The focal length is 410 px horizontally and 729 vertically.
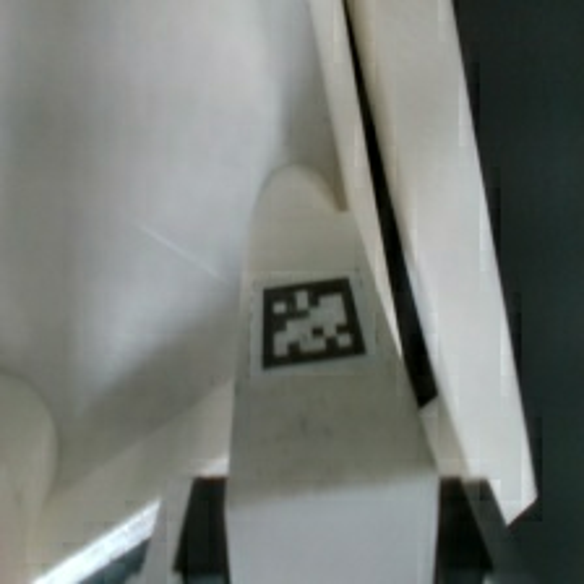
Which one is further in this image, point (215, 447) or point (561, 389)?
point (561, 389)

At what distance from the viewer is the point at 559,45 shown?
141 mm

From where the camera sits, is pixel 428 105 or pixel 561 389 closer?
pixel 428 105

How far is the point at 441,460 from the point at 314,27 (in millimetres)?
98

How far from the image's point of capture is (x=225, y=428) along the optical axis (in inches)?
5.57

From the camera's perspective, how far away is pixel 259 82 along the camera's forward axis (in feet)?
0.435

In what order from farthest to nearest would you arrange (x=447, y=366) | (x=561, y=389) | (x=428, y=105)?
(x=561, y=389) → (x=447, y=366) → (x=428, y=105)

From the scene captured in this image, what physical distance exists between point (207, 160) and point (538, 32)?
0.373 feet

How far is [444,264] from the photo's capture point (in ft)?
0.402

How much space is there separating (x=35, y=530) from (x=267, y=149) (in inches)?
4.23

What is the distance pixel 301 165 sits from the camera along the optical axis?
129mm

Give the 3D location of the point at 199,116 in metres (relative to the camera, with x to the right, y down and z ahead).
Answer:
(-0.031, -0.031, 0.134)

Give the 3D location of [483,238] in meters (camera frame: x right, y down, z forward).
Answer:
(0.055, -0.008, 0.122)

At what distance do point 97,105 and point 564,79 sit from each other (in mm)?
157

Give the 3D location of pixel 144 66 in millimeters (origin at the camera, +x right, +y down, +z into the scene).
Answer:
(-47, -39, 129)

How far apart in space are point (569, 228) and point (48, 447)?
0.195 m

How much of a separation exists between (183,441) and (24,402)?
0.052m

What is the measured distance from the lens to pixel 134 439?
0.146 meters

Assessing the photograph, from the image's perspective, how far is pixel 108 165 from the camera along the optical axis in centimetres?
13.6

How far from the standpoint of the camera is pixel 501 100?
0.143m

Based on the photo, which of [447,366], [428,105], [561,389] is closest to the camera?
[428,105]

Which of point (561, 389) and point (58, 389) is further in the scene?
point (561, 389)

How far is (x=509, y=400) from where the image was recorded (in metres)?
0.137
